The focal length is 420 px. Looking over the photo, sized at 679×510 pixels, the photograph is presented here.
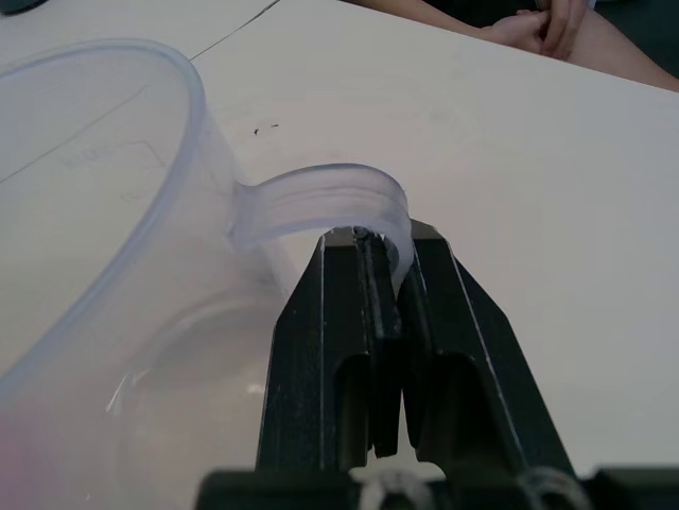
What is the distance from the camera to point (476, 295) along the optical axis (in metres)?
0.065

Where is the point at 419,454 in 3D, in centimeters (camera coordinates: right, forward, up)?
(1.3, 6.8, -3.3)

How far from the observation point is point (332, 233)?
7.5 centimetres

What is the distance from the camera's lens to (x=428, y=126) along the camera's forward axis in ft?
0.695

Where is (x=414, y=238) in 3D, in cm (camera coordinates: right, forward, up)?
(1.3, 7.4, 0.2)

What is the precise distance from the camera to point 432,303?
62 mm

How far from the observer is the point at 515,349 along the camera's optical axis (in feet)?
0.199

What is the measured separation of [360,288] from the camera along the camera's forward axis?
64mm

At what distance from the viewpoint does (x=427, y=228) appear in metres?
0.077

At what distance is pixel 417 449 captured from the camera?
0.222 feet

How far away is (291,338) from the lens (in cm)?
6.1
